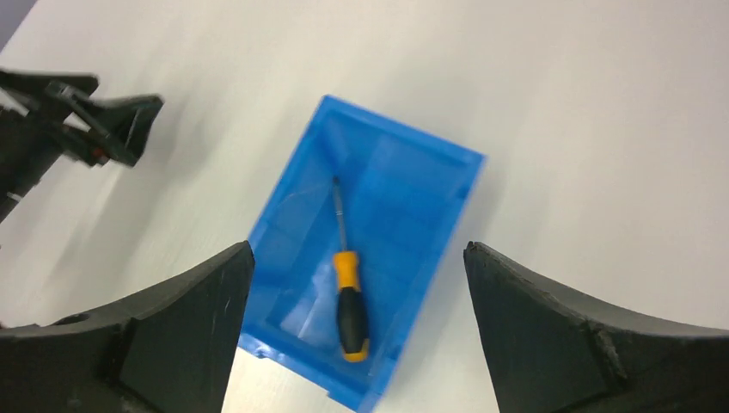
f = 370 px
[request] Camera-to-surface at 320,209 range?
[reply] Its depth is about 39.7 cm.
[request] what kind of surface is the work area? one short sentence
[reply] It's a plain, pale surface that looks off-white.
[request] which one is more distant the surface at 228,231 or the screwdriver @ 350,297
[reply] The surface at 228,231 lies farther out.
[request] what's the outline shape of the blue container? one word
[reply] Rectangular
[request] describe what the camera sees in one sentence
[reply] A blue bin holding a screwdriver with a black and yellow handle sits on a pale surface, with dark gripper fingers at the bottom and another black gripper-like mechanism at the upper left.
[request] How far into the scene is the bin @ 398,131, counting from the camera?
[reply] About 31.1 cm from the camera.
